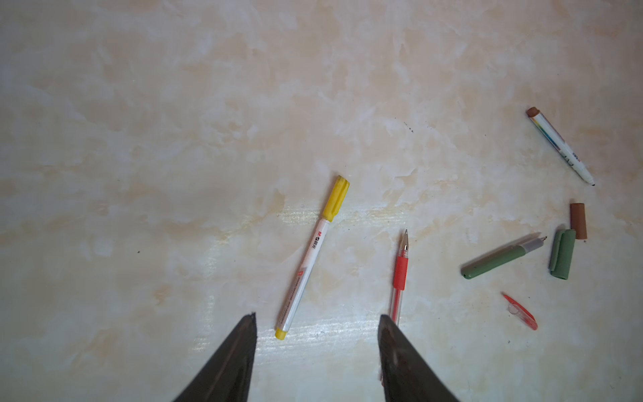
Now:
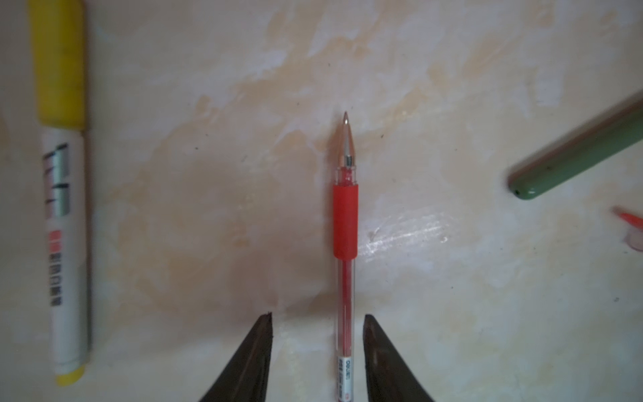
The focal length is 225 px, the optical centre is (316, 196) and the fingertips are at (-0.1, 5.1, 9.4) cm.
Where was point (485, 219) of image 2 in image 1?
[453, 286]
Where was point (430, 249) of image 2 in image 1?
[430, 295]
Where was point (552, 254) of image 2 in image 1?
[479, 309]
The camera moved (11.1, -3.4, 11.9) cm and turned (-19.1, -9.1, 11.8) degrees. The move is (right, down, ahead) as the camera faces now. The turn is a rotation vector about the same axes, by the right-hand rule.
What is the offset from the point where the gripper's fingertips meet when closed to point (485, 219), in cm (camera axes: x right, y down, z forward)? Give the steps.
Match in image 1: (453, 286)
Lens distortion: small, but non-square pixels can throw off triangulation
Depth ~ 10.6 cm
Right of the camera = (x - centre x) * depth / focal length = (485 - 316) * 10.6 / 225 = 8.0 cm
Down from the camera = (y - centre y) * depth / focal length = (219 - 196) * 10.6 / 225 = 1.1 cm
From the fingertips = (right, down, depth) - fingertips = (8.0, 1.1, 10.6) - (-0.1, 5.1, 9.4) = (8.1, -4.0, 1.2) cm
Is that point where the fingertips would close? no
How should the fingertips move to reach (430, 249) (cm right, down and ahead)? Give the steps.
Match in image 1: (430, 295)
Lens distortion: small, but non-square pixels can throw off triangulation
Depth ~ 10.7 cm
Right of the camera ~ 5.4 cm
Down from the camera ~ 2.3 cm
From the fingertips = (right, down, depth) - fingertips = (5.4, 2.3, 10.7) - (-0.1, 5.1, 9.4) = (5.5, -2.8, 1.3) cm
Is that point where the fingertips would close? no
